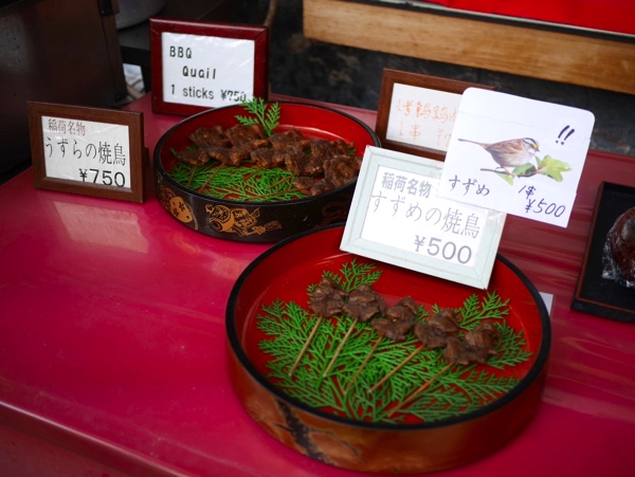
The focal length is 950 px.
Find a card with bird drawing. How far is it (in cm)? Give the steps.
Location: (516, 156)
Endpoints: (449, 146), (583, 164)
Span in the image = sqrt((583 - 449)^2 + (164 - 146)^2) = 135 px
Actual span: about 13.5 cm
Depth = focal length * actual span / span in the image = 950 * 13.5 / 135 = 95.0 cm
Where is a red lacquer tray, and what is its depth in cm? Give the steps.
Location: (258, 212)
Endpoints: (159, 199), (379, 144)
Span in the image = sqrt((379 - 159)^2 + (199 - 144)^2) = 227 px
Actual span: about 26.4 cm
Depth = focal length * actual span / span in the image = 950 * 26.4 / 227 = 110.5 cm
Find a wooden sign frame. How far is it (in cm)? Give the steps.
Location: (429, 243)
Endpoints: (357, 186), (490, 273)
Span in the image = sqrt((490 - 357)^2 + (273 - 186)^2) = 159 px
Actual span: about 16.9 cm
Depth = focal length * actual span / span in the image = 950 * 16.9 / 159 = 101.0 cm
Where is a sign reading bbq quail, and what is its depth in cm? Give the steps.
Location: (206, 65)
Endpoints: (152, 69), (267, 60)
Span in the image = sqrt((267 - 152)^2 + (69 - 60)^2) = 115 px
Actual span: about 15.8 cm
Depth = focal length * actual span / span in the image = 950 * 15.8 / 115 = 130.5 cm
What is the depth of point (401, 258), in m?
1.02
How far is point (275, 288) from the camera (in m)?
1.02
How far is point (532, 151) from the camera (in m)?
0.94
